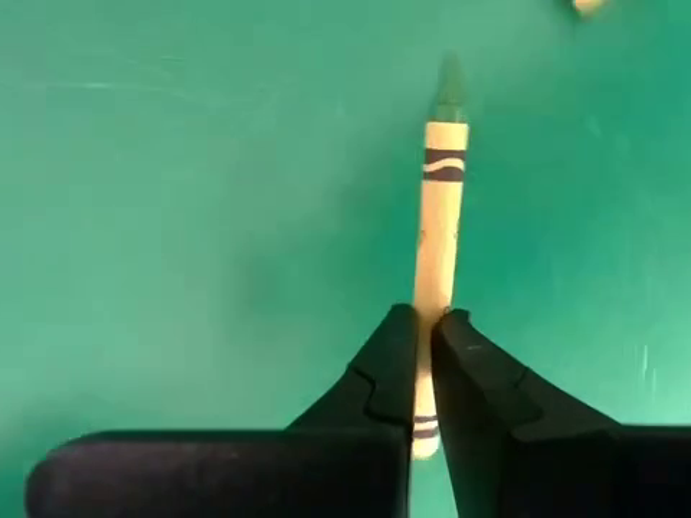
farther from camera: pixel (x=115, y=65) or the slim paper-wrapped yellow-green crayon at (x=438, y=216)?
Pixel (x=115, y=65) is further.
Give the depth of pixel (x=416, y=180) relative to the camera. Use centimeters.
Maybe 13.0 centimeters.
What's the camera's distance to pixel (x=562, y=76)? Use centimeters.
About 12.2 centimeters.
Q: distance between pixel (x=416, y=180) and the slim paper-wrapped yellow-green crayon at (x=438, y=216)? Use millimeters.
Just about 36 millimeters.
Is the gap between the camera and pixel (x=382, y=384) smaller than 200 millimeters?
Yes
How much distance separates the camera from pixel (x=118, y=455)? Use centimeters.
The depth is 3.6 centimeters.
